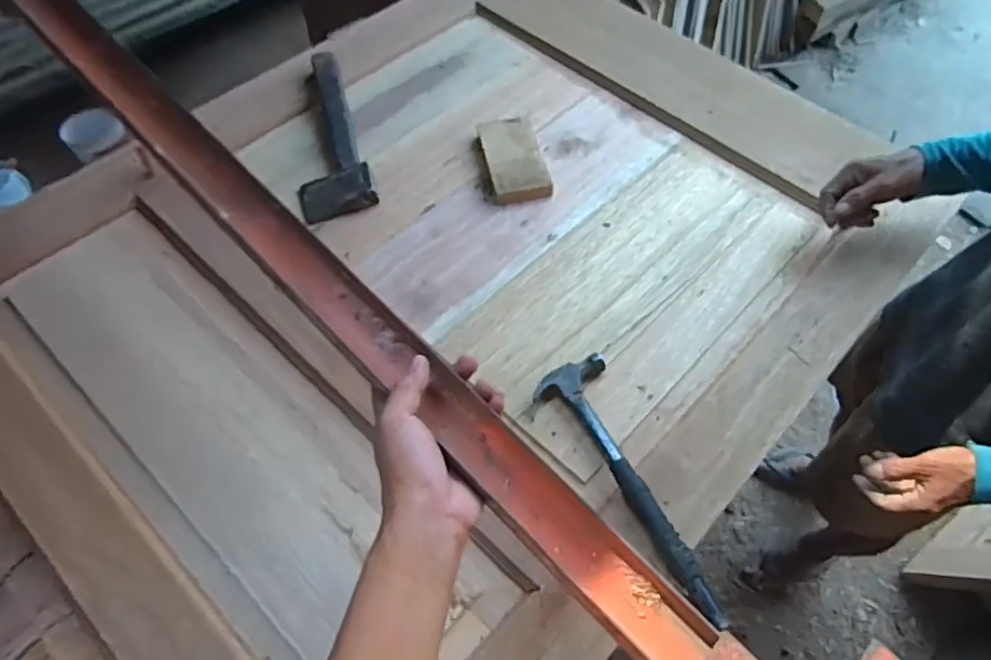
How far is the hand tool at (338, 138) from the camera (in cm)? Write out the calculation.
Opposite edges: (313, 54), (361, 211)
True span across the view ≈ 25.7 cm
Apparent span = sqrt((361 - 313)^2 + (211 - 54)^2) = 164 px
Focal length ≈ 630 px
Distance = focal length * true span / apparent span = 630 * 25.7 / 164 = 98.7 cm
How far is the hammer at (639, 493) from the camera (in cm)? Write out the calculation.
Opposite edges: (588, 355), (719, 632)
True span across the view ≈ 34.2 cm
Apparent span = sqrt((719 - 588)^2 + (632 - 355)^2) = 306 px
Distance = focal length * true span / apparent span = 630 * 34.2 / 306 = 70.4 cm
